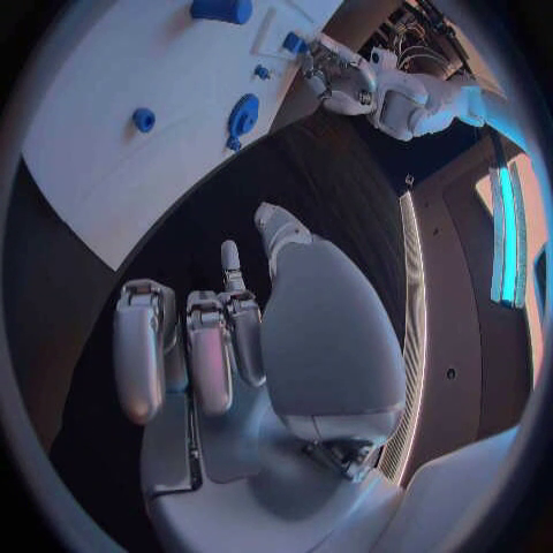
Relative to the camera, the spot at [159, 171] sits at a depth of fourteen centimetres.
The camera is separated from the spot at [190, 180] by twenty-one centimetres.
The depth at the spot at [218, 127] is seventeen centimetres.
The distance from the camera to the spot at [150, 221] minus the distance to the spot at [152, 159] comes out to six centimetres.
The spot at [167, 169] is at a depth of fifteen centimetres.
